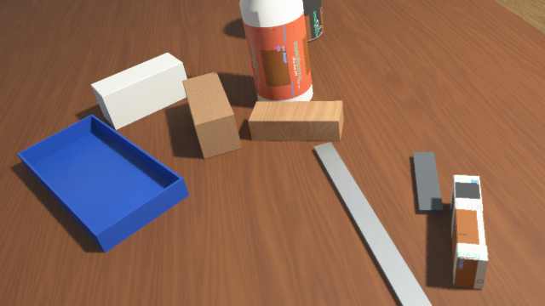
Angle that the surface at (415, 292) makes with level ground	0°
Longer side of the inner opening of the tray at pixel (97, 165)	19 centimetres
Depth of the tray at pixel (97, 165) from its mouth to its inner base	2 centimetres
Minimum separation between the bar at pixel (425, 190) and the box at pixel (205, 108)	18 centimetres
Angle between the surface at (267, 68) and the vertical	0°
